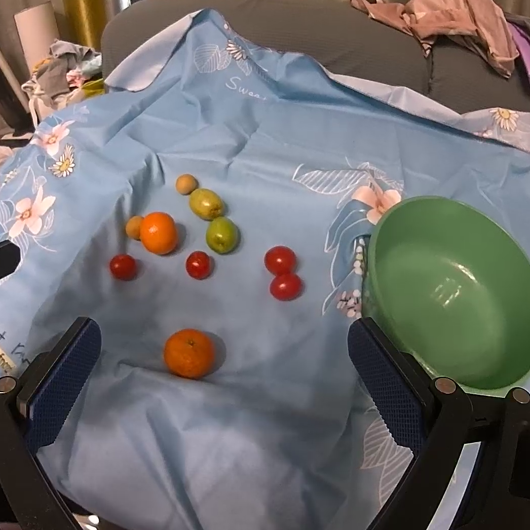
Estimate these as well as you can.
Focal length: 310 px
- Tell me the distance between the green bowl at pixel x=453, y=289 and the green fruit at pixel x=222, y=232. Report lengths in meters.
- 0.267 meters
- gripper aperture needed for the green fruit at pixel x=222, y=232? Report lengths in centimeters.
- 3.7 centimeters
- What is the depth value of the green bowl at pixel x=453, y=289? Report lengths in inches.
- 10.8 inches
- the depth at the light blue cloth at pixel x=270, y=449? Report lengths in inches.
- 7.6 inches
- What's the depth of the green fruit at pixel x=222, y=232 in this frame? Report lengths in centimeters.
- 32.0 centimeters
